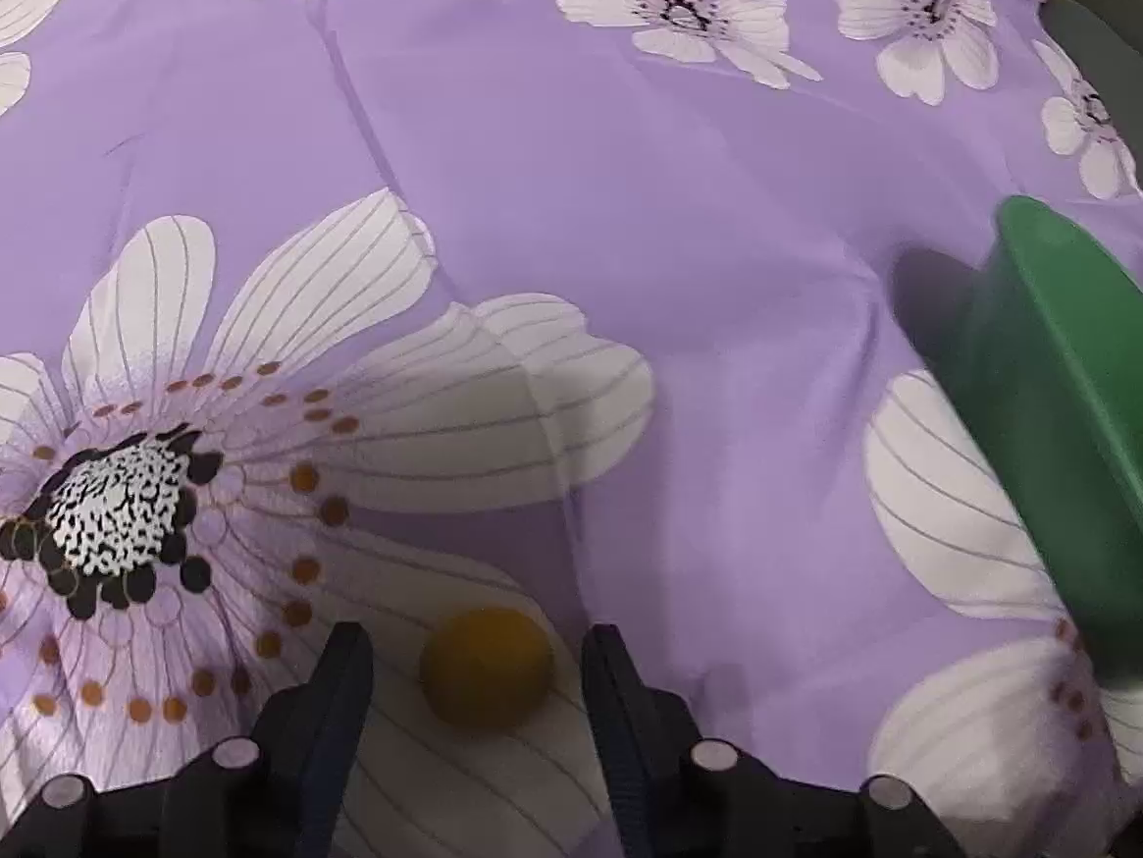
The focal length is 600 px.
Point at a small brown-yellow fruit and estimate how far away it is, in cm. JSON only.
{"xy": [488, 668], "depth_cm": 10.9}
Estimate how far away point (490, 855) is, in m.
0.11
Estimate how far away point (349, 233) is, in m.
0.18
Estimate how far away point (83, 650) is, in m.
0.10
